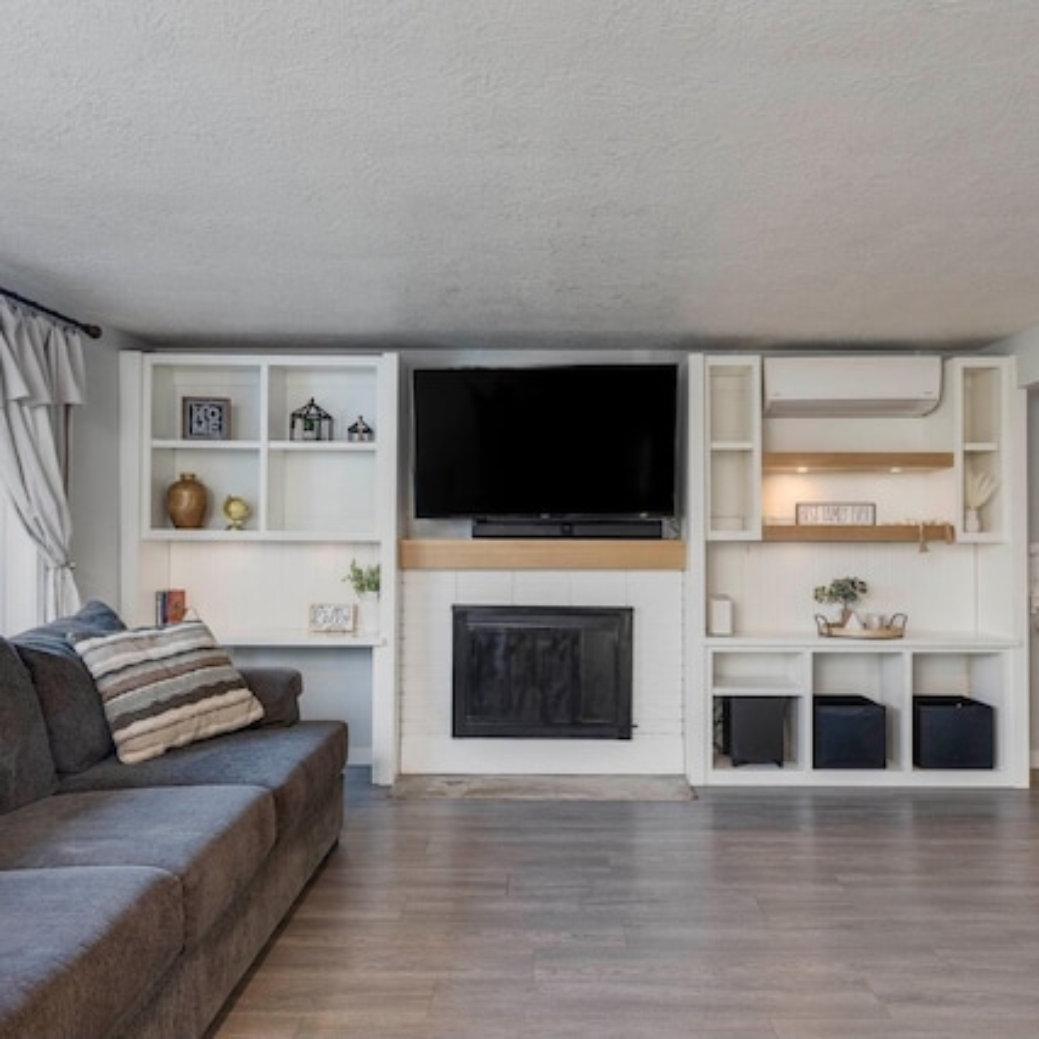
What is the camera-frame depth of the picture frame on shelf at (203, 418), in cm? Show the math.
Opposite edges: (181, 418), (231, 418)
Actual span across the line of sight ≈ 26.6 cm
Span in pixels = 231 − 181 = 50 px
Focal length ≈ 930 px
Distance from the camera = focal length × actual span ÷ span in pixels = 930 × 26.6 ÷ 50 = 494.8 cm
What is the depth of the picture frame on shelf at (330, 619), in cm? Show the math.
Opposite edges: (308, 619), (358, 619)
Actual span across the line of sight ≈ 26.7 cm
Span in pixels = 358 − 308 = 50 px
Distance from the camera = focal length × actual span ÷ span in pixels = 930 × 26.7 ÷ 50 = 496.6 cm
